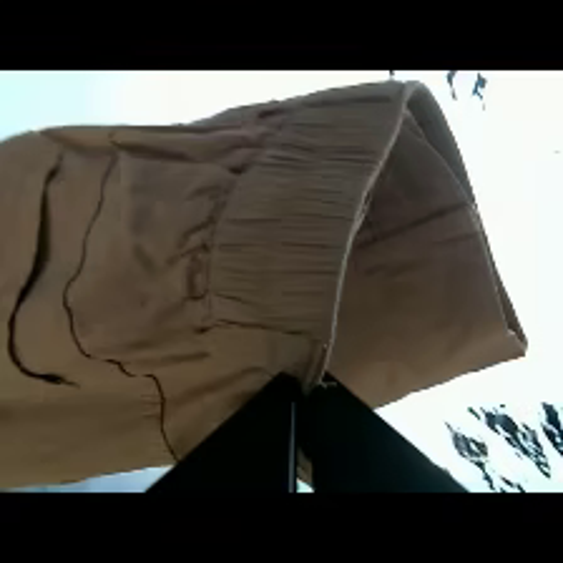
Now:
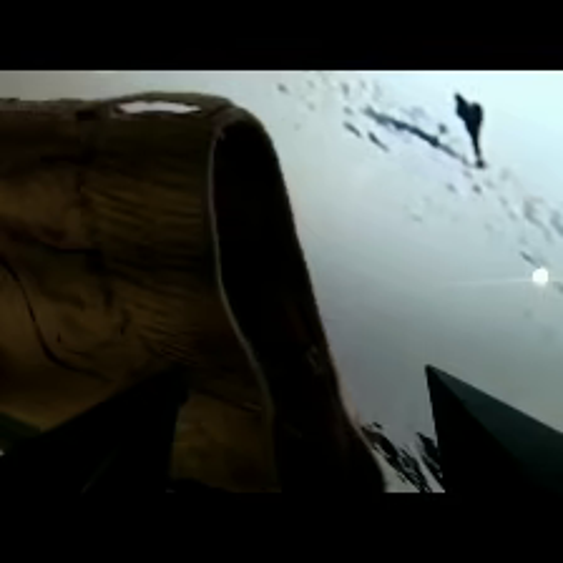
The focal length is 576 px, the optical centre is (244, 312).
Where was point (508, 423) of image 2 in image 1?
on the gripper
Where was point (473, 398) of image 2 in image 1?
on the gripper
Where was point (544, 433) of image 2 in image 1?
on the gripper
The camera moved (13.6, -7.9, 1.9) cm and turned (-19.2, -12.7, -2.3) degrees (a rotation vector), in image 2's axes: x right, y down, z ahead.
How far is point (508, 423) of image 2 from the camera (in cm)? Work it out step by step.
In image 1: it moves with the camera, so can't triangulate
Estimated depth ≈ 12.5 cm
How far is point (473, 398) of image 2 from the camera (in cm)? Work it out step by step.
In image 1: it moves with the camera, so can't triangulate
Estimated depth ≈ 13.9 cm
